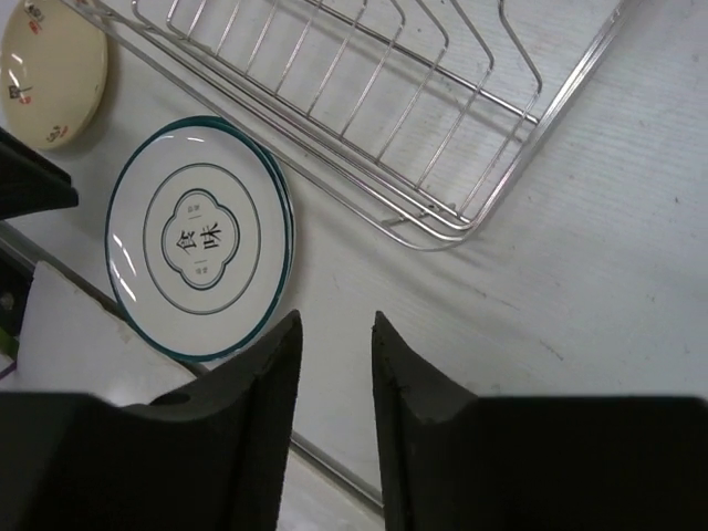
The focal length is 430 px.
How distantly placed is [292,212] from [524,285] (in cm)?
15.9

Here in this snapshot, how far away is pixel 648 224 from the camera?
22.9 cm

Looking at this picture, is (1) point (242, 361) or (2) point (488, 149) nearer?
(1) point (242, 361)

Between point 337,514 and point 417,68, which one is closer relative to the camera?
point 417,68

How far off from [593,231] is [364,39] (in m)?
0.191

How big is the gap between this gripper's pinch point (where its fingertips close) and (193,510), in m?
0.096

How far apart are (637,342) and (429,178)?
0.150 meters

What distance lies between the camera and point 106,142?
0.393 meters

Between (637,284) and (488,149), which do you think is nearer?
(637,284)

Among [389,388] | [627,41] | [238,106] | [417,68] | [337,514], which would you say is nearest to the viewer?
[389,388]

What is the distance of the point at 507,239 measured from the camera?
0.847ft

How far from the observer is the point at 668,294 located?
226mm

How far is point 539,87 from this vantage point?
247mm

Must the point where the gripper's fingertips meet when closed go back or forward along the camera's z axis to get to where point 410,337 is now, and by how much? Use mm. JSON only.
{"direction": "forward", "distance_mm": 135}

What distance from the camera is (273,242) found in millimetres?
316

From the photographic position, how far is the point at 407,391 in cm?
8.0

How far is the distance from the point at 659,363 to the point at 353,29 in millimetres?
276

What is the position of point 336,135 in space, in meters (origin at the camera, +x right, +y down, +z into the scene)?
(-0.012, -0.094, 0.297)

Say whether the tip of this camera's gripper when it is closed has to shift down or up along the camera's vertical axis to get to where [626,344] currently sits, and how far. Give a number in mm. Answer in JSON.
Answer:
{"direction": "down", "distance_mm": 23}

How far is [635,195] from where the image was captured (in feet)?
0.757

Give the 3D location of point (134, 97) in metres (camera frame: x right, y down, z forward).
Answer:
(-0.193, -0.153, 0.377)

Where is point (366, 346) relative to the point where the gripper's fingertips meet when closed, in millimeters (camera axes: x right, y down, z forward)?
(15, 35, 148)

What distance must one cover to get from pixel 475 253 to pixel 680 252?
105 millimetres

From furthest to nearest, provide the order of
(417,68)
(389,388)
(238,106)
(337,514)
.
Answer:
1. (238,106)
2. (337,514)
3. (417,68)
4. (389,388)

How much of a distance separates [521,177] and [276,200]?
16.5 centimetres

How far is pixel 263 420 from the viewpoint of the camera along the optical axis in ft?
0.267

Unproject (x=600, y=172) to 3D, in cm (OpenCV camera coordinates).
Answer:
(13.6, -5.5, 23.7)
